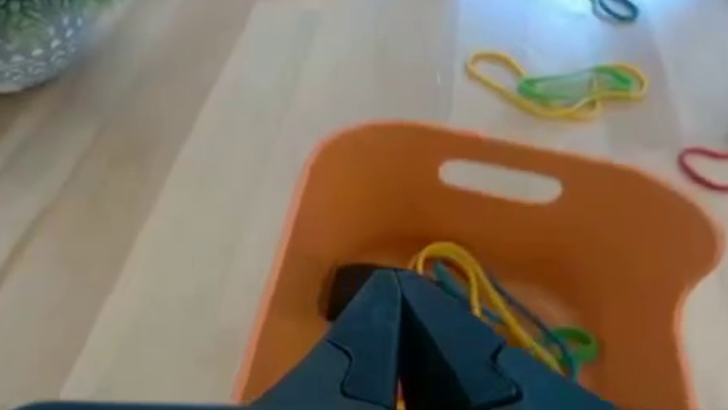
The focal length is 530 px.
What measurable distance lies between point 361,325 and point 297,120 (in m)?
0.232

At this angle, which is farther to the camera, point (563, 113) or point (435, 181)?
point (563, 113)

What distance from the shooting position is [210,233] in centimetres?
24.8

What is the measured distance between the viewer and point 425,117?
0.314 metres

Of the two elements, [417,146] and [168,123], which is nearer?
[417,146]

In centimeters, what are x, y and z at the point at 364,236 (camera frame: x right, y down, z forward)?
(0.0, 1.4, 23.2)

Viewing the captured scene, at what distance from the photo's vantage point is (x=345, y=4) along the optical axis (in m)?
0.372

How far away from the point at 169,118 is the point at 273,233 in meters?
0.095

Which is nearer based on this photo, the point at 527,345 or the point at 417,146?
the point at 417,146

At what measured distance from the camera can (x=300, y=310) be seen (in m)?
0.198

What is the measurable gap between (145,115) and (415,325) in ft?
0.818

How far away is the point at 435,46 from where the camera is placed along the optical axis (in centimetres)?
35.5

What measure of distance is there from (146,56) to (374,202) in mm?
189

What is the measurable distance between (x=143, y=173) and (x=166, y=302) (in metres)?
0.075

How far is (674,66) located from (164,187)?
13.49 inches

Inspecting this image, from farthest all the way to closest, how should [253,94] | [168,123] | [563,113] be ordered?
[563,113]
[253,94]
[168,123]

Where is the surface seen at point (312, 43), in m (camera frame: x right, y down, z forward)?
(-0.034, -0.104, 0.341)

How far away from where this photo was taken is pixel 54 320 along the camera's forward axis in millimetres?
213

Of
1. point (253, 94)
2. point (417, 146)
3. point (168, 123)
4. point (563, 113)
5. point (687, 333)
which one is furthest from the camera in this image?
point (563, 113)

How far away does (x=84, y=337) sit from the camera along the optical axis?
8.28 inches

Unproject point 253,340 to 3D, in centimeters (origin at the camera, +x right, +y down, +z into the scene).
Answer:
(-3.0, 3.6, 14.2)

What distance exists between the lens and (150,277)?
230mm

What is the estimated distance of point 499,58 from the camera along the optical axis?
0.356m
